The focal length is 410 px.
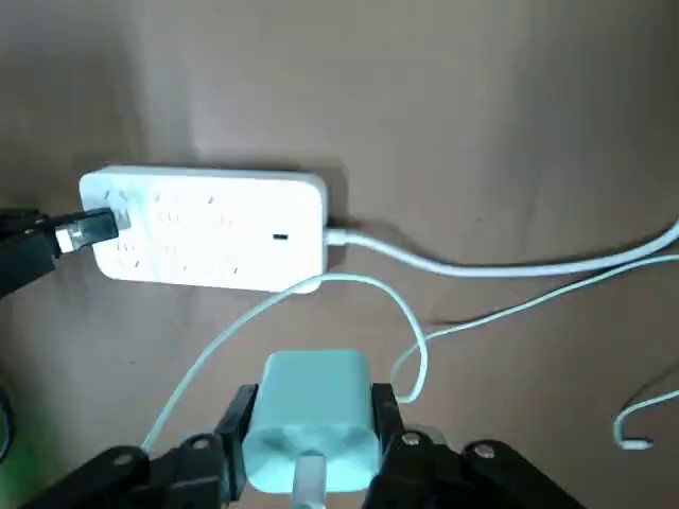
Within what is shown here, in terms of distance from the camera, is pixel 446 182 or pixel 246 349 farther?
pixel 246 349

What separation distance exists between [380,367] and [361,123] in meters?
0.212

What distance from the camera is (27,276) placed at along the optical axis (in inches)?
9.78

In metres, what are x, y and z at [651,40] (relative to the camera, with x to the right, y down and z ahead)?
(0.193, -0.134, 0.253)

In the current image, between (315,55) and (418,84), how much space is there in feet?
0.236

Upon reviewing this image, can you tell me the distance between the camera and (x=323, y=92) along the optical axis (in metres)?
0.285

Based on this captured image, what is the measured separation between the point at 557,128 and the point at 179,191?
0.876 feet

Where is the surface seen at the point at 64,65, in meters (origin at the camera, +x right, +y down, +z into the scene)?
(-0.200, -0.138, 0.295)

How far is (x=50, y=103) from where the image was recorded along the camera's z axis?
307mm

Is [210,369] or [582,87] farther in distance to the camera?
[210,369]

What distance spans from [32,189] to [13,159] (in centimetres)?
2.6

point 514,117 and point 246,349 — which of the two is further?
point 246,349

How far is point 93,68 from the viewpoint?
294 millimetres

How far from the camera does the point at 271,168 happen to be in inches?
12.18

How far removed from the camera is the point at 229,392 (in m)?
0.403

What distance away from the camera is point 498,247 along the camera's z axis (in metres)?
0.316

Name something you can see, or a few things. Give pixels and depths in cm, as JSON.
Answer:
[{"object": "charger", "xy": [313, 403], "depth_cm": 12.9}, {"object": "strip", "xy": [207, 226], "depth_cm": 30.2}]

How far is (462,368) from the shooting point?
36.4 cm
